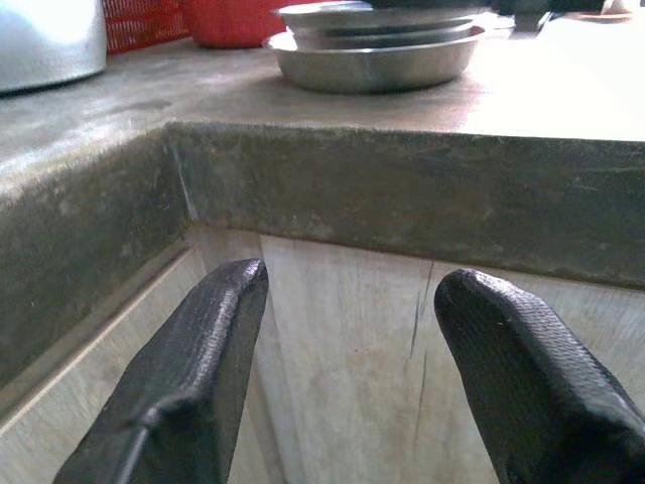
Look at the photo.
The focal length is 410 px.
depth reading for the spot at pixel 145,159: 245 millimetres
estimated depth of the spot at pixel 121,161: 229 millimetres
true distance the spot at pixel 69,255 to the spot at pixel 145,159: 72 millimetres
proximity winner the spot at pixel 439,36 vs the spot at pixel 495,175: the spot at pixel 495,175
